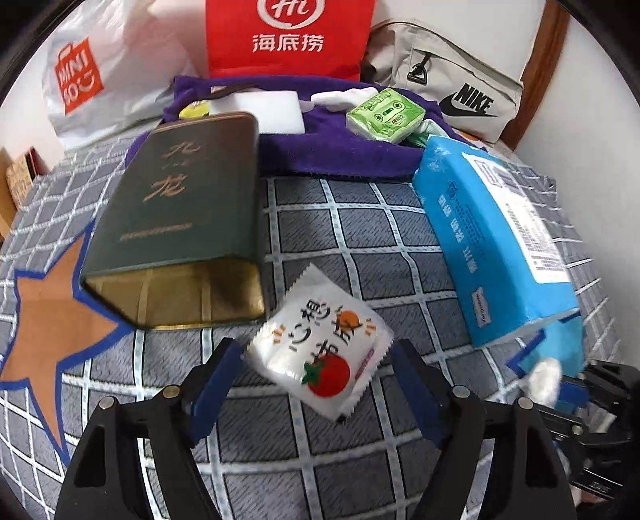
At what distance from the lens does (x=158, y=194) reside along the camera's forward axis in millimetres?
82

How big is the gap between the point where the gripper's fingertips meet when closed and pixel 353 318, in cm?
2.4

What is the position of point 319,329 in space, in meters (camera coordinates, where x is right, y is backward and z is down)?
(0.002, -0.126, 0.027)

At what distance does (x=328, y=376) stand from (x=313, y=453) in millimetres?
41

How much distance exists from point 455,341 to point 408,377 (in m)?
0.067

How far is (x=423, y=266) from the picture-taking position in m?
0.157

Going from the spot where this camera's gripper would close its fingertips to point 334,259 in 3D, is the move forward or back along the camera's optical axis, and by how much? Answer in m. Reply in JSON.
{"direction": "forward", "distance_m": 0.021}

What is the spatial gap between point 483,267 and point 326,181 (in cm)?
13.5

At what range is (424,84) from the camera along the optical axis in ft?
0.880

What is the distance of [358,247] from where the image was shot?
16.0 centimetres

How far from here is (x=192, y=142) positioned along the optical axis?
0.104 meters

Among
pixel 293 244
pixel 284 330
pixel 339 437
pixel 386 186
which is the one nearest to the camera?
pixel 339 437

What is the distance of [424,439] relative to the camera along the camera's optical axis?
0.332ft

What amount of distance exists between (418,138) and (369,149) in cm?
11.0

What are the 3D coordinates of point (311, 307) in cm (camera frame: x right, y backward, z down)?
(-0.2, -13.1, 1.6)

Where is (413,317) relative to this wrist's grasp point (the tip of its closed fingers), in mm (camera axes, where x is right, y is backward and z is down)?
(58, -8, -11)

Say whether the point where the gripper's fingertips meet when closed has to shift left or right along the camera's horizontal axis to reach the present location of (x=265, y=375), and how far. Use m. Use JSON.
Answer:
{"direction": "left", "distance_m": 0.025}

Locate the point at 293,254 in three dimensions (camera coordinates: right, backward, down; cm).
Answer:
(-1.4, -15.0, -1.5)

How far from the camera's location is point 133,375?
3.88 inches

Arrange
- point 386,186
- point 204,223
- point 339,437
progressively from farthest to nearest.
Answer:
1. point 386,186
2. point 339,437
3. point 204,223

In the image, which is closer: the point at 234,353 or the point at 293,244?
the point at 234,353

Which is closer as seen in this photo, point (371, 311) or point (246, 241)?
point (246, 241)

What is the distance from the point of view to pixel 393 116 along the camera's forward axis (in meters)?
0.202

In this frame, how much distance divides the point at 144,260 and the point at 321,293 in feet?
0.304

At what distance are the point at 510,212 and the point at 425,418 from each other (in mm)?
137

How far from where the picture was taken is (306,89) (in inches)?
10.65
